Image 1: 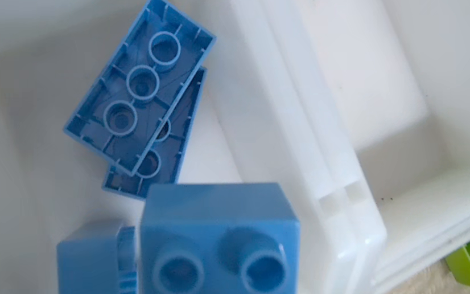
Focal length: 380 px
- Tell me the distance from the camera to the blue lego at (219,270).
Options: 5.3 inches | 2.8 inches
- 2.8 inches
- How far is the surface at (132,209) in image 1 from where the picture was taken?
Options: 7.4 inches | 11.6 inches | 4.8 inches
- 7.4 inches
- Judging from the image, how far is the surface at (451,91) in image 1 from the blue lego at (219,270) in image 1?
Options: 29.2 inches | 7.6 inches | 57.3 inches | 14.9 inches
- 7.6 inches
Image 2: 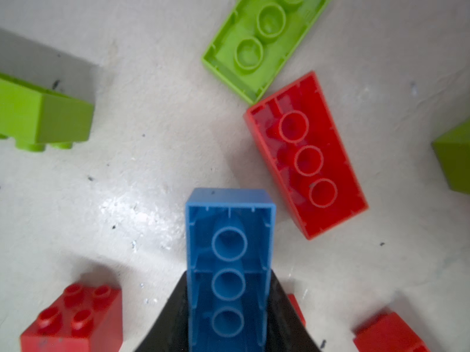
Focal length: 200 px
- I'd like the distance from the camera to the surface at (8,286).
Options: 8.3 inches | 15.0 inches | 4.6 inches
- 4.6 inches
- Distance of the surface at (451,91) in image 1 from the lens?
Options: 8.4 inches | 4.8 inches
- 8.4 inches
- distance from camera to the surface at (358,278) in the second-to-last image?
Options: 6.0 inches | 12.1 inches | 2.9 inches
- 6.0 inches
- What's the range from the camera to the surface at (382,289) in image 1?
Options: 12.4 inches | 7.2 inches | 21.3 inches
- 7.2 inches
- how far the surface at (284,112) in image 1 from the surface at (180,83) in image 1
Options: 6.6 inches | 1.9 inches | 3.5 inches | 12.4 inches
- 1.9 inches
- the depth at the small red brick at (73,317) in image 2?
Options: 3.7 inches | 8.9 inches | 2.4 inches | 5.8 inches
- 3.7 inches
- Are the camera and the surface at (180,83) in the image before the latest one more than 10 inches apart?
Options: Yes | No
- No
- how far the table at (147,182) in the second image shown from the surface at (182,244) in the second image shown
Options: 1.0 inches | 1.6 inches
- 1.6 inches
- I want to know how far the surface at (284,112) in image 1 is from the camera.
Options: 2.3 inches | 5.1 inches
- 5.1 inches
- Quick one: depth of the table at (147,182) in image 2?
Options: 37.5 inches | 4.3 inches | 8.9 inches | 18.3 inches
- 4.3 inches
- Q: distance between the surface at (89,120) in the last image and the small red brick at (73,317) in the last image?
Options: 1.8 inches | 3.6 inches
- 3.6 inches
